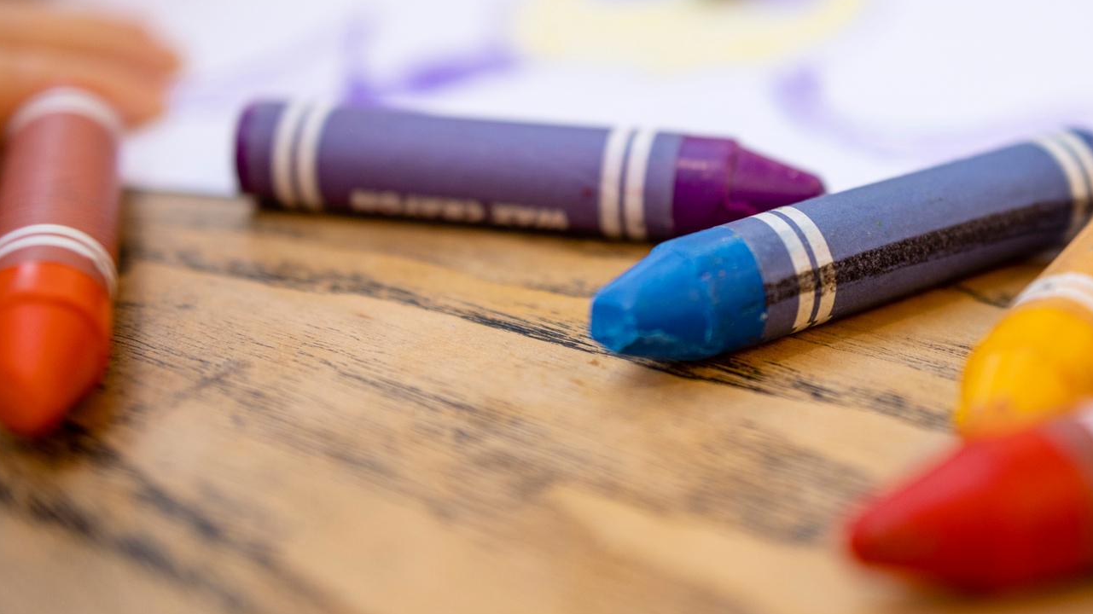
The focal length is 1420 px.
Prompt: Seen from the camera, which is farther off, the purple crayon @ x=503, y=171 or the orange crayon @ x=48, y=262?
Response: the purple crayon

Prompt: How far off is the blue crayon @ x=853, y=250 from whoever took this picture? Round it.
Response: 17 centimetres

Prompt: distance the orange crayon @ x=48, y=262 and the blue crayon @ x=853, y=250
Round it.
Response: 10 centimetres

